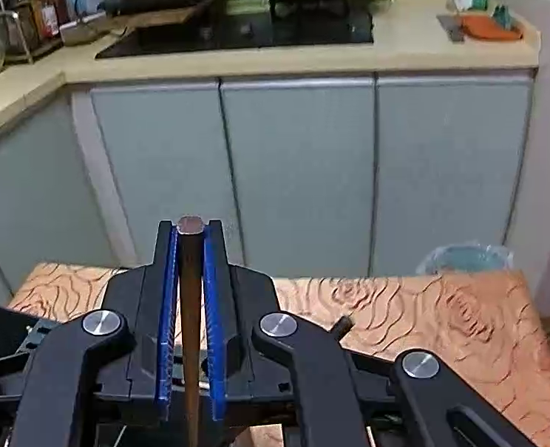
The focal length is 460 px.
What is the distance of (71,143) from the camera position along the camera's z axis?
1.175m

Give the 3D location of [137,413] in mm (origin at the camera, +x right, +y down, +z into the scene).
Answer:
(-21, 33, 70)

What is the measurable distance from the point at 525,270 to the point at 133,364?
44.26 inches

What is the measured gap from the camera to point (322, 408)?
0.215ft

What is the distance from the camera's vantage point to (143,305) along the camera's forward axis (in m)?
0.089

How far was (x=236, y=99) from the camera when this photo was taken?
1049 mm

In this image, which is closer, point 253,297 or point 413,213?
point 253,297

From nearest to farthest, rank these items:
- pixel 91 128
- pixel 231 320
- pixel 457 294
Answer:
1. pixel 231 320
2. pixel 457 294
3. pixel 91 128

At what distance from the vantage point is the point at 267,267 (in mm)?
1373

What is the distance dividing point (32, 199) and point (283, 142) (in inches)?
25.56

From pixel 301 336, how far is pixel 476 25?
1.115 m

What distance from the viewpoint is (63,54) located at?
4.057 feet

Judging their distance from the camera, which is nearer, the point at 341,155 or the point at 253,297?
the point at 253,297

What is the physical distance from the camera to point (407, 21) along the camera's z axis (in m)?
1.124

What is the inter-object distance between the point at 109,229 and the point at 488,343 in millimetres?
1234

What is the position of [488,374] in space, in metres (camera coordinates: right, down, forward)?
(0.224, 0.165, 0.420)

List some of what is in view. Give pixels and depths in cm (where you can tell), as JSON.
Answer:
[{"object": "table", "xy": [431, 306], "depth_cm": 50.5}, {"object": "brown chopstick", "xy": [191, 351]}]

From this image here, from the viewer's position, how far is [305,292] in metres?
0.547
